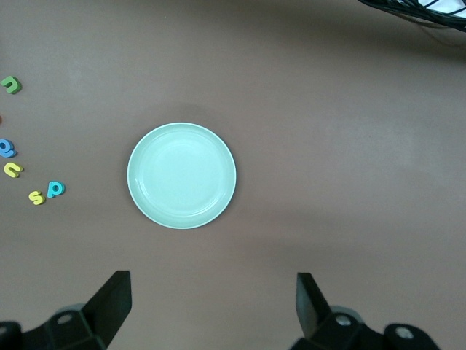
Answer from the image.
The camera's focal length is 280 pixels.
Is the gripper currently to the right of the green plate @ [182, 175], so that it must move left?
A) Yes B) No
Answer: A)
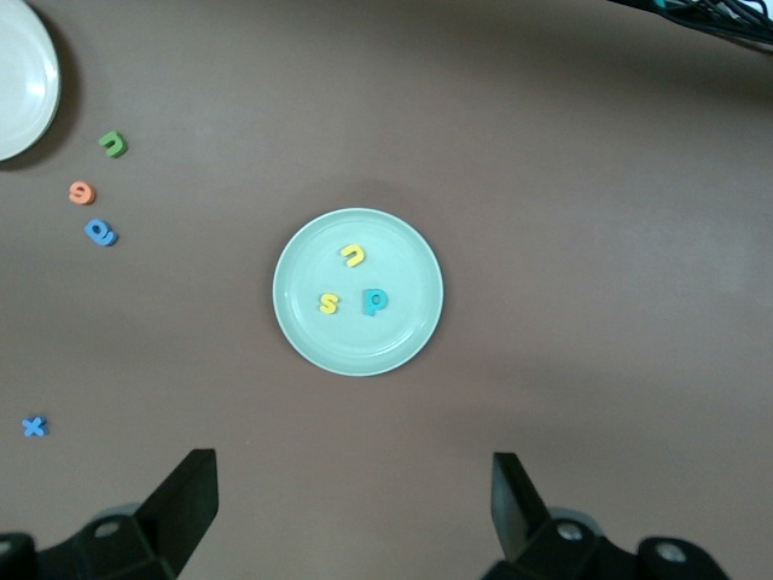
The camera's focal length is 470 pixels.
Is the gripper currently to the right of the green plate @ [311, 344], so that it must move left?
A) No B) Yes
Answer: B)
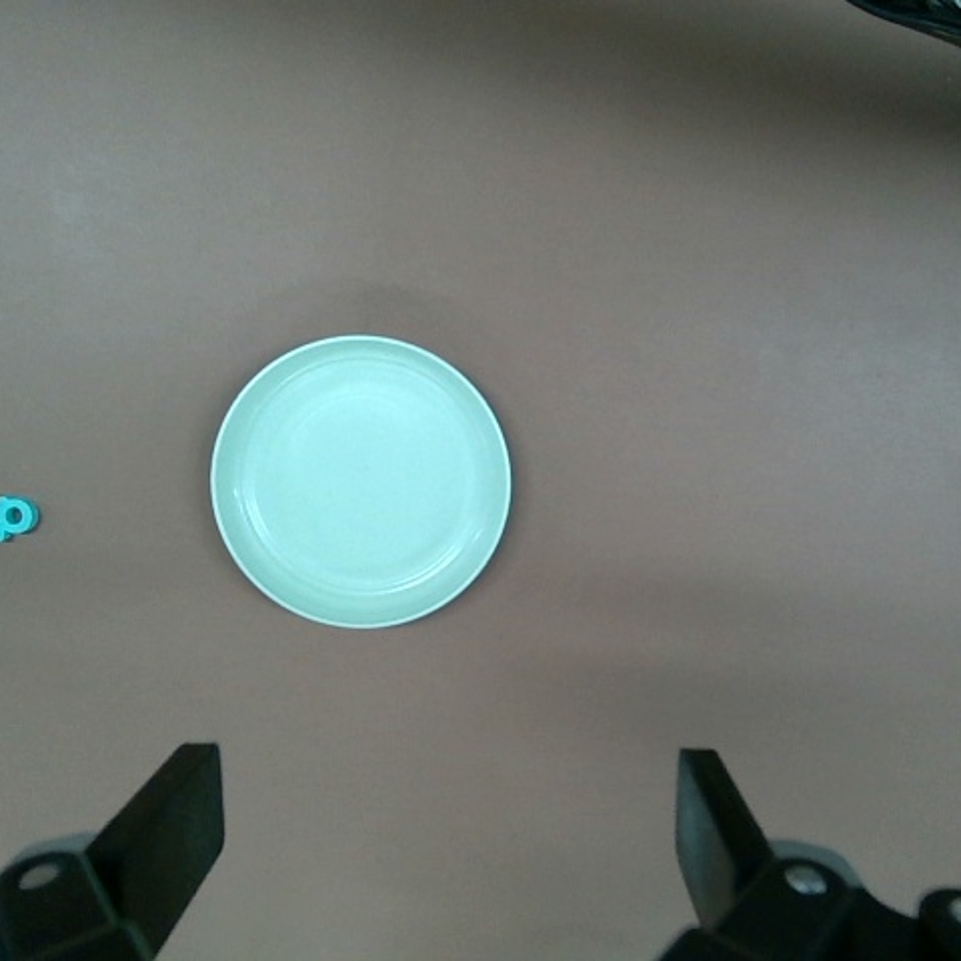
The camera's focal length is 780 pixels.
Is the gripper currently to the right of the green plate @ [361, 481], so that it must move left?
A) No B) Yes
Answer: B)
